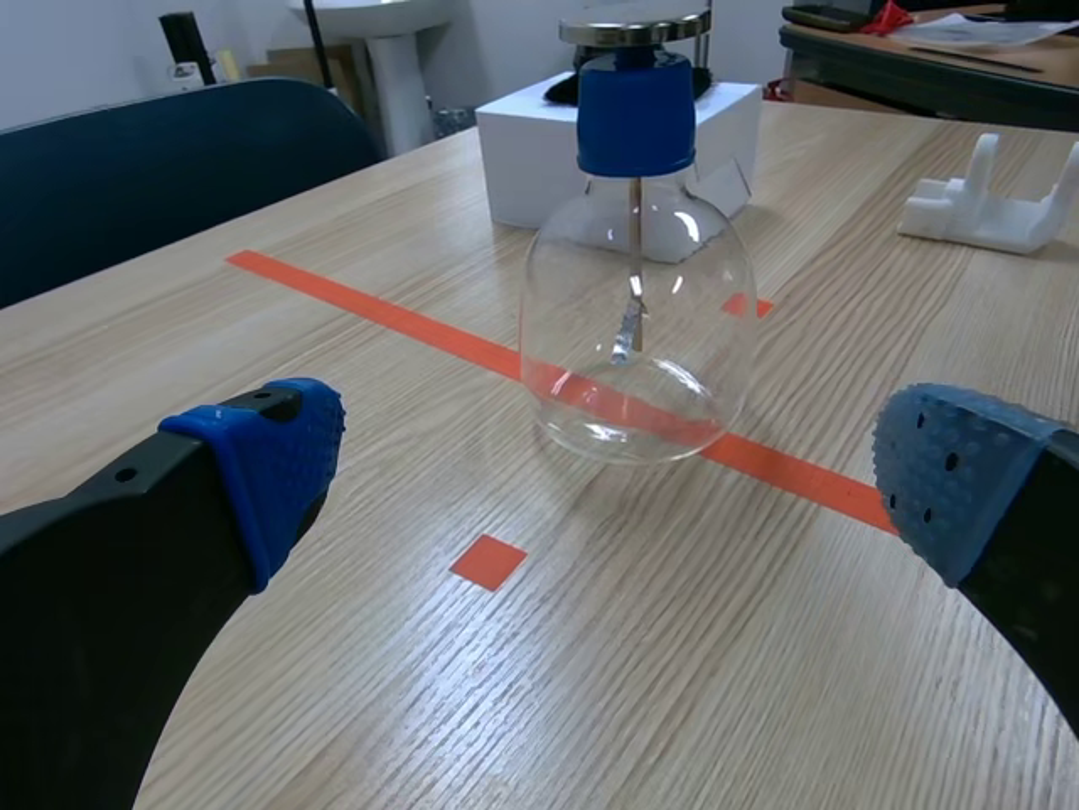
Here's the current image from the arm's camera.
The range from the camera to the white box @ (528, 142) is 42 centimetres.
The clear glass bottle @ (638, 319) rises 15 centimetres from the table.
